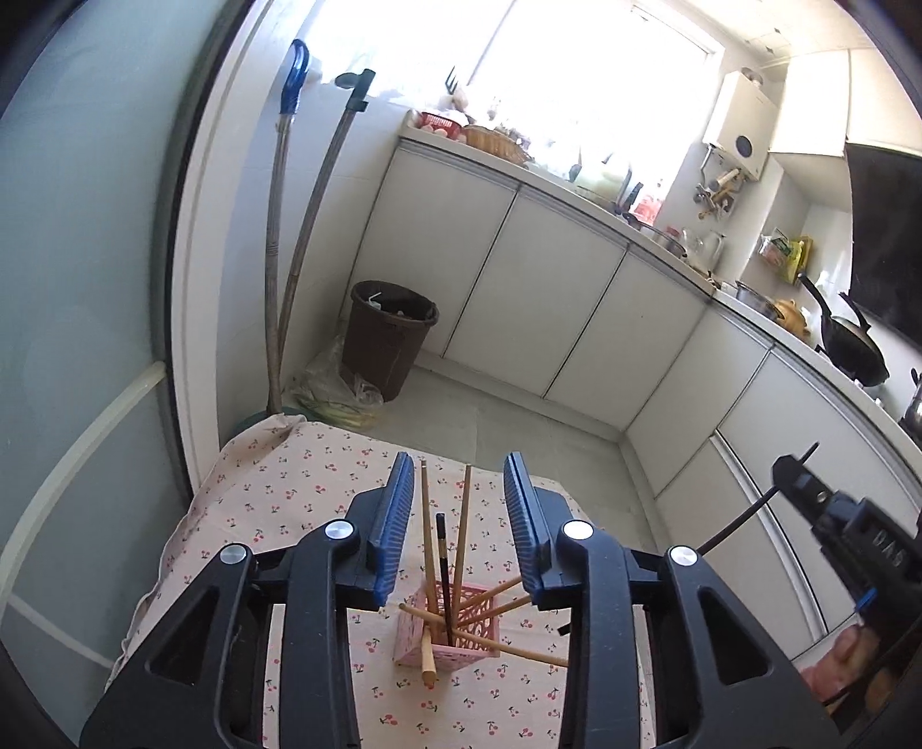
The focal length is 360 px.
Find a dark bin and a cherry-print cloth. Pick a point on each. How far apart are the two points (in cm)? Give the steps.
Dark bin: at (382, 344), depth ≈ 94.0 cm
Cherry-print cloth: at (293, 474), depth ≈ 43.5 cm
Difference in the image plane ≈ 22.0 cm
Depth difference = 94.0 − 43.5 = 50.5 cm
Straight-line distance = √(difference in the image plane² + depth difference²) = √(22.0² + 50.5²) = 55.1 cm
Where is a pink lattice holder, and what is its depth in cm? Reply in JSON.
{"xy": [449, 659], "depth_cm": 24.6}
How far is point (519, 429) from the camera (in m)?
1.257
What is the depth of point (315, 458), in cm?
47.4
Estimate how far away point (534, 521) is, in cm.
8.0
